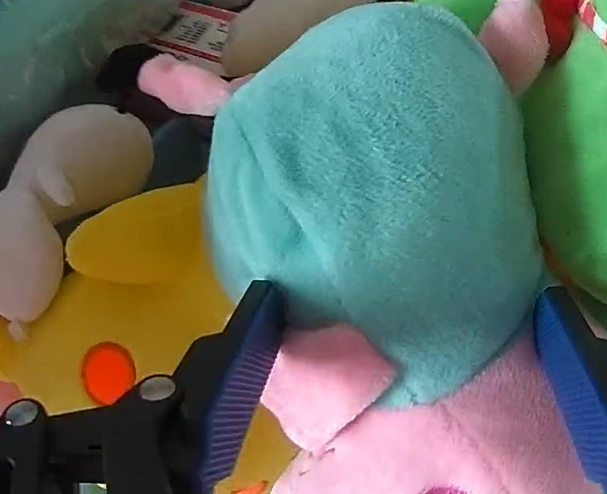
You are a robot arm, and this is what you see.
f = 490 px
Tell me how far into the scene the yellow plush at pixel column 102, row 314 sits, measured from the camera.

191 mm.

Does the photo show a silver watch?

No.

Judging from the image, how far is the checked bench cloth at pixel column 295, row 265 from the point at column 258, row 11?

I can't spot any checked bench cloth.

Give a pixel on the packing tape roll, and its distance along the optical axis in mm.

This photo doesn't show any packing tape roll.

